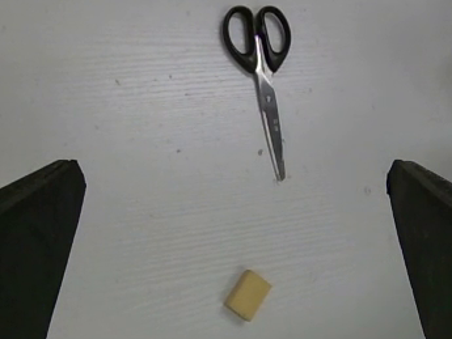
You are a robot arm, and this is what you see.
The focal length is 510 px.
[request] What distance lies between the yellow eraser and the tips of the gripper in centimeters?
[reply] Close to 27.1 centimeters.
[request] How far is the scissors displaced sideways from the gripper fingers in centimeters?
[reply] 1.0 centimeters to the right.
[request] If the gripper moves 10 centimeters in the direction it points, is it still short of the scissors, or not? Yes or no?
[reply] Yes
